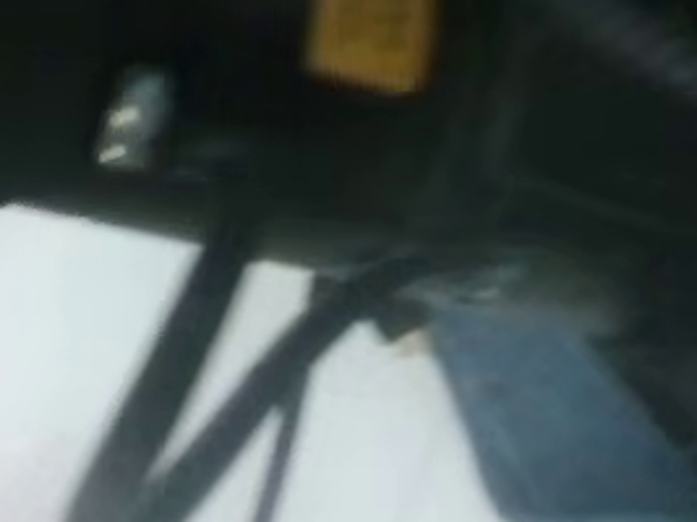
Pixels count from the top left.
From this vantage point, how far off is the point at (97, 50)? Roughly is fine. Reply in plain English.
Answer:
Looking through the camera, the point at (97, 50) is about 20 centimeters away.
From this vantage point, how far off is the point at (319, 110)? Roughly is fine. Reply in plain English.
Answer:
Looking through the camera, the point at (319, 110) is about 21 centimeters away.
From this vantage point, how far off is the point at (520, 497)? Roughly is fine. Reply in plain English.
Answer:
Looking through the camera, the point at (520, 497) is about 38 centimeters away.
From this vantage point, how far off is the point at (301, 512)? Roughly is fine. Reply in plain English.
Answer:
Looking through the camera, the point at (301, 512) is about 49 centimeters away.
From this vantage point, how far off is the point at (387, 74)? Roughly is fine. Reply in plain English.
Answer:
Looking through the camera, the point at (387, 74) is about 21 centimeters away.
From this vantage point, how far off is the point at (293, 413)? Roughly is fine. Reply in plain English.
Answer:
Looking through the camera, the point at (293, 413) is about 50 centimeters away.
